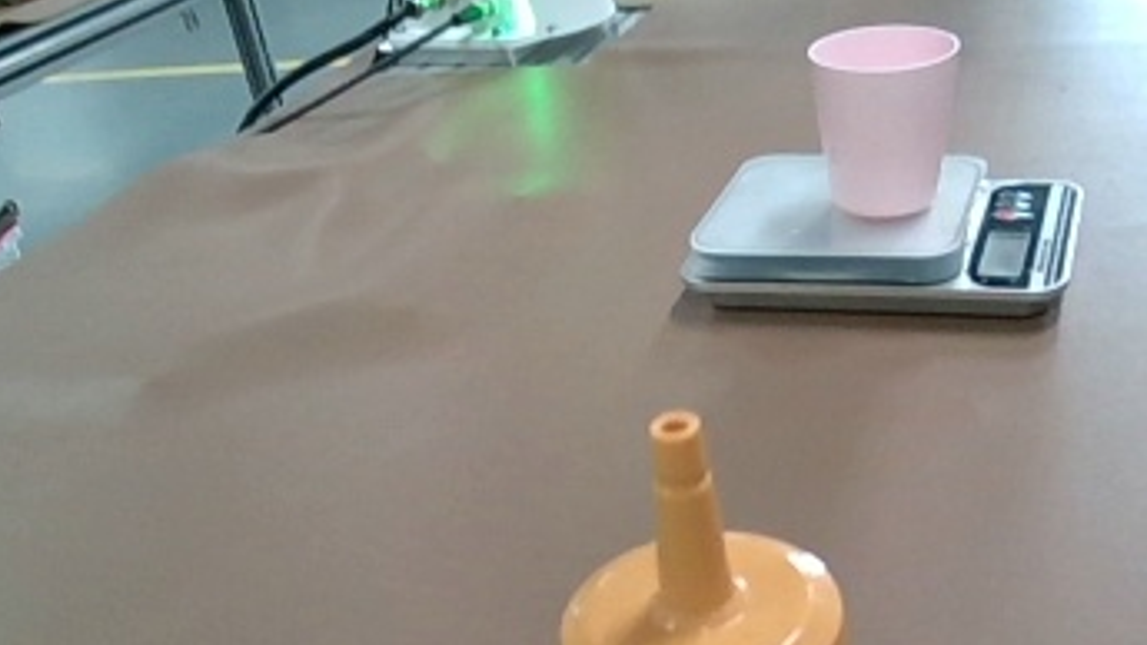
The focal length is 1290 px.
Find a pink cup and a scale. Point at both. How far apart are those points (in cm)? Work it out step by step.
Pink cup: pixel (882, 78), depth ≈ 62.6 cm
Scale: pixel (992, 244), depth ≈ 67.9 cm
Gap across the image ≈ 9.7 cm
Depth gap = 67.9 − 62.6 = 5.3 cm
Straight-line distance = √(gap across the image² + depth gap²) = √(9.7² + 5.3²) = 11.1 cm
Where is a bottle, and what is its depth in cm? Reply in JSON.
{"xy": [706, 643], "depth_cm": 22.8}
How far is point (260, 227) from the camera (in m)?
0.891
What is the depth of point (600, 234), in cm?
81.0
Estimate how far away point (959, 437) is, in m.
0.566
